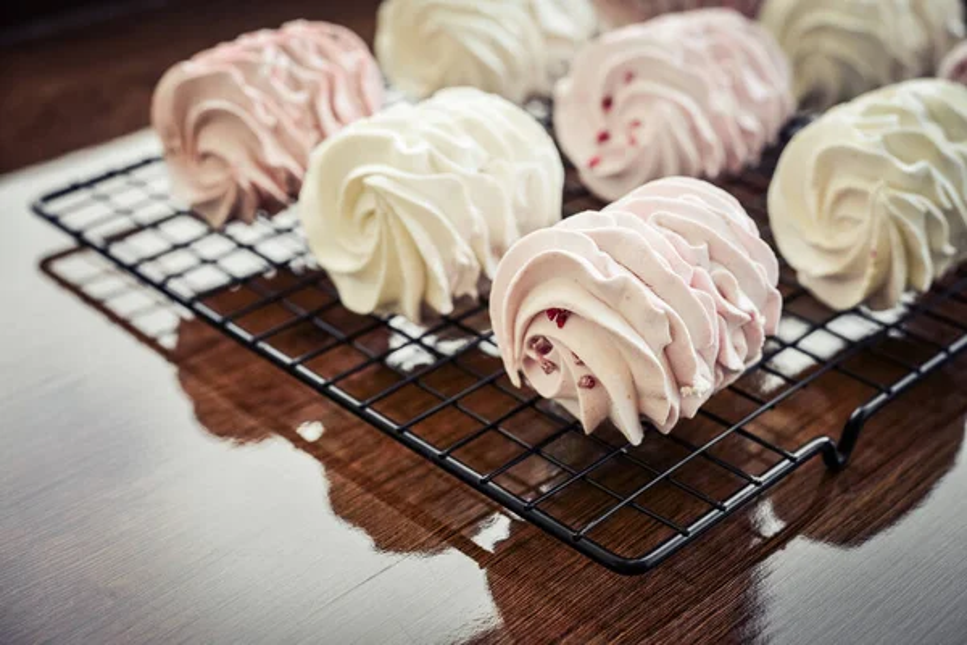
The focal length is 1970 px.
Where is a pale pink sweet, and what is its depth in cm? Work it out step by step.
Position in the image: (639, 307)
Opposite edges: (503, 352), (774, 258)
Size in pixels = sqrt((774 - 503)**2 + (352 - 258)**2) = 287 px
True size ~ 6.3 cm
Distance = focal length * true size / size in pixels = 1970 * 6.3 / 287 = 43.2 cm
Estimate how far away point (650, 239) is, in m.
0.438
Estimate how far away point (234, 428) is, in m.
0.471
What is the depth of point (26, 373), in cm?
50.0
